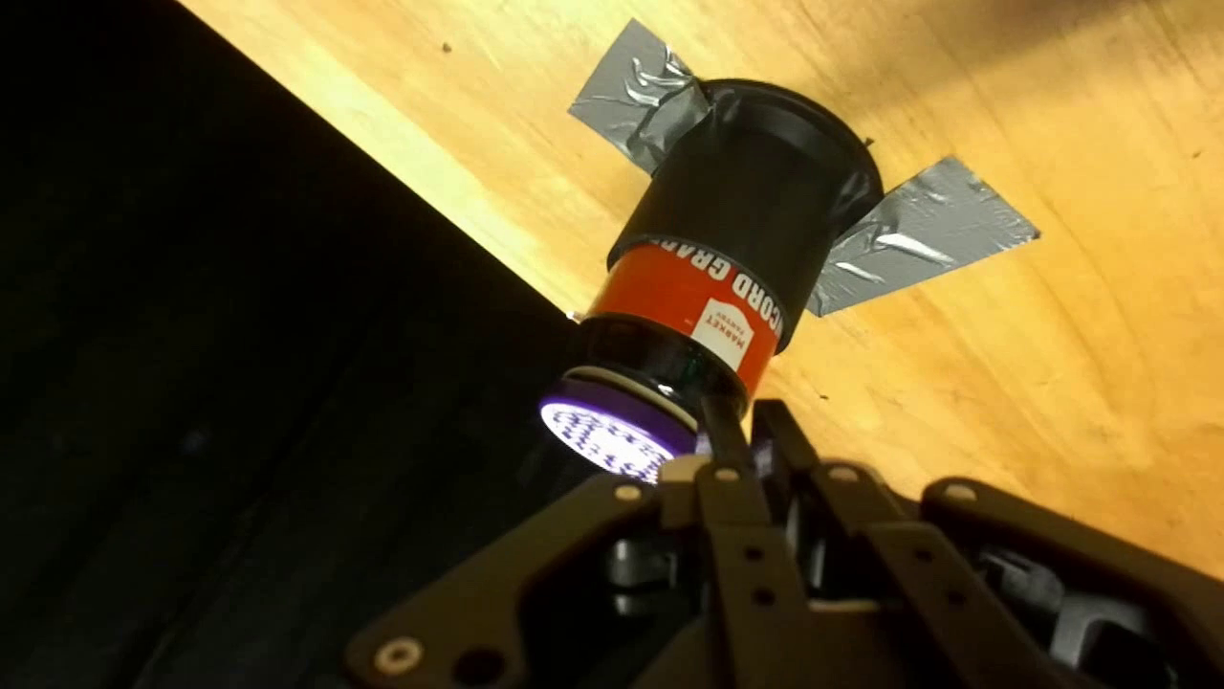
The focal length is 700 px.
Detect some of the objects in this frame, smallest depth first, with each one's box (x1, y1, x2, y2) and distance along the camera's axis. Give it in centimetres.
1. silver duct tape: [808, 157, 1039, 316]; 26.6 cm
2. silver duct tape: [569, 20, 710, 174]; 28.6 cm

